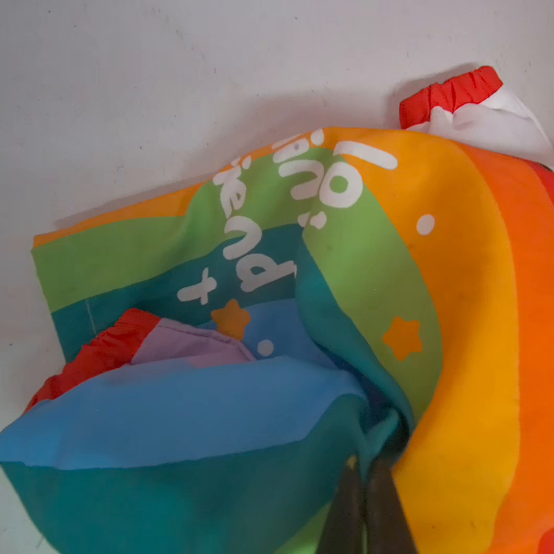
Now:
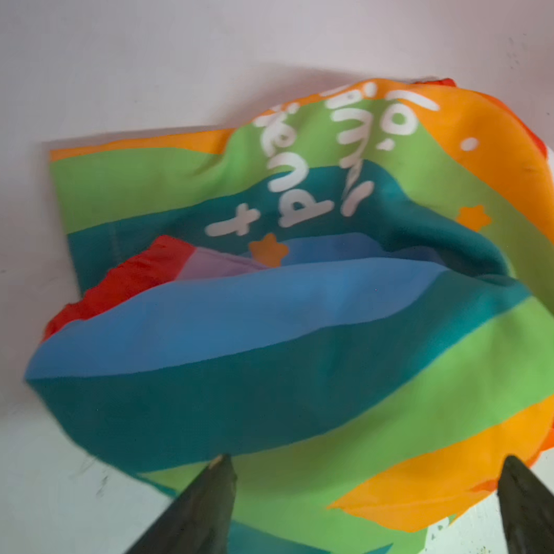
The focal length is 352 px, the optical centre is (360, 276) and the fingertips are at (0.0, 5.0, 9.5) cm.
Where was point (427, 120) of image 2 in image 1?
[378, 184]
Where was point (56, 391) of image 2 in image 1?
[12, 476]
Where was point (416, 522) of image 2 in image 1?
out of view
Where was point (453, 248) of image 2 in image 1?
[366, 377]
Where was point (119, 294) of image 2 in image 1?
[80, 375]
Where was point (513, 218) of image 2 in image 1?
[435, 353]
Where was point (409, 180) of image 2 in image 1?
[337, 272]
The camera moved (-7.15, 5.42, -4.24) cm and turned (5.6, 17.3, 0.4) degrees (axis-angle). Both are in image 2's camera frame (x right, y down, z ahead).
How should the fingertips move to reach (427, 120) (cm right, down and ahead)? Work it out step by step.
In image 1: (378, 184)
Lens distortion: small
Without the rotation = (378, 184) rotated by (-5.6, -17.3, -0.4) degrees = (270, 218)
Disparity in x = 270 - 427 = -157 px
Pixels from centre = 270 - 360 = -90 px
Depth = (focal length × move right - pixels from centre × move ahead) / disparity = (352 × (-7.15) - (-90) × (-4.24)) / (-157) = (-2516.8 - 381.6) / (-157) = -2898.4 / (-157) = 18.5 cm
Right of the camera ≈ 3.6 cm
Down from the camera ≈ -7.6 cm
From the fingertips = (right, down, depth) - fingertips = (3.6, -7.6, 18.5) - (0.0, 5.0, 9.5) = (3.6, -12.6, 9.0) cm
Between the fingers? no
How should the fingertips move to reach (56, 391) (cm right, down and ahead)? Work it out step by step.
In image 1: (12, 476)
Lens distortion: small
Without the rotation = (12, 476) rotated by (-5.6, -17.3, -0.4) degrees = (-358, 659)
Disparity in x = -358 - 56 = -414 px
Pixels from centre = -358 - 360 = -718 px
Depth = (focal length × move right - pixels from centre × move ahead) / disparity = (352 × (-7.15) - (-718) × (-4.24)) / (-414) = (-2516.8 - 3044.32) / (-414) = -5561.12 / (-414) = 13.4 cm
Right of the camera ≈ -11.6 cm
Down from the camera ≈ 4.1 cm
From the fingertips = (right, down, depth) - fingertips = (-11.6, 4.1, 13.4) - (0.0, 5.0, 9.5) = (-11.6, -0.9, 3.9) cm
Between the fingers? no
